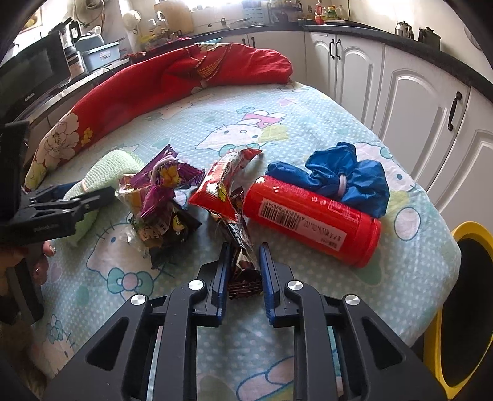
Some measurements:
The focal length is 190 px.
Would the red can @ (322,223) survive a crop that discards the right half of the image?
No.
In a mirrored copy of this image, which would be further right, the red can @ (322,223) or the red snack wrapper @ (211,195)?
The red snack wrapper.
